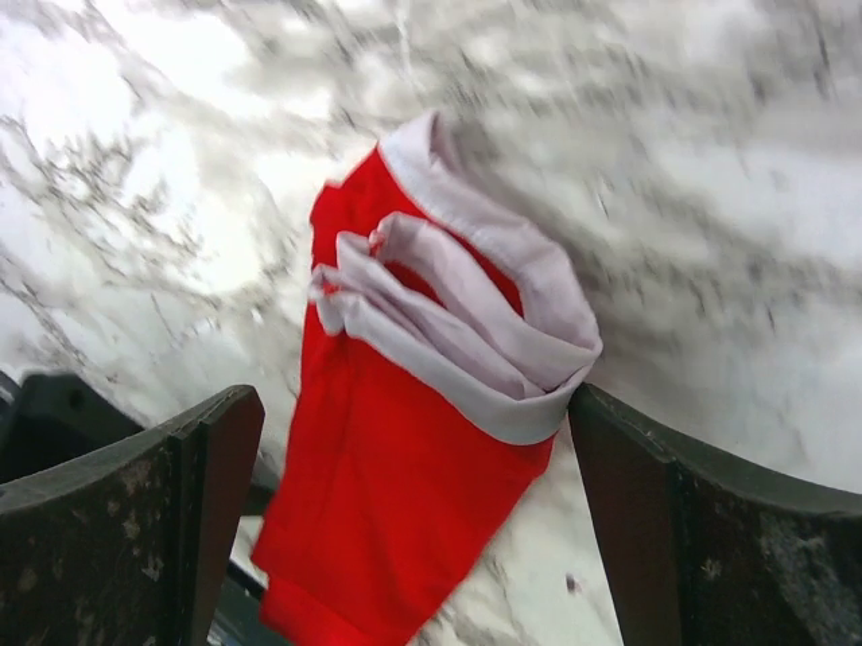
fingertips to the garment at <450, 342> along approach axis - 1.2 centimetres
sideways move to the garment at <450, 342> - right by 1.0 centimetres
